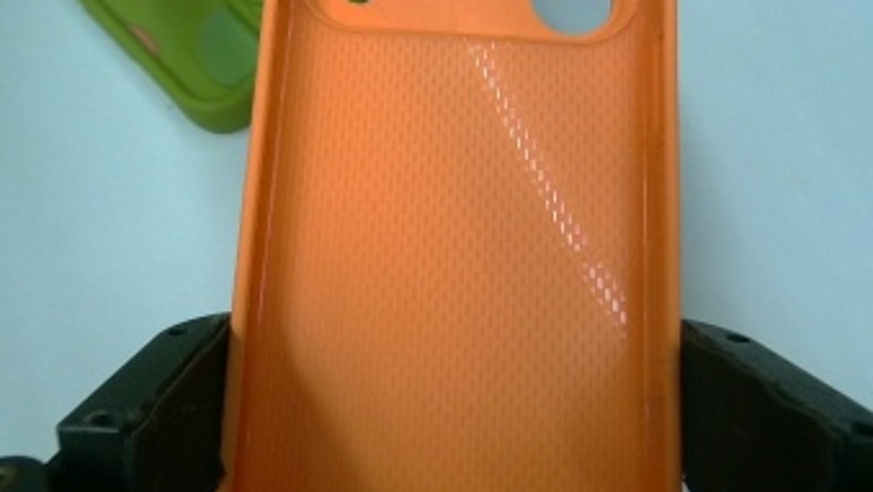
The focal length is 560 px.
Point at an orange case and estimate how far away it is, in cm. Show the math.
Position in the image: (454, 413)
Edge pixels: (235, 303), (675, 303)
Apparent size = 675 − 235 = 440 px
Real size ≈ 6.8 cm
Distance = focal length × real size / apparent size = 560 × 6.8 / 440 = 8.7 cm
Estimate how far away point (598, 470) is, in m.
0.087
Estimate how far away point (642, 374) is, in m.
0.089
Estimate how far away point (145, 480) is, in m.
0.062
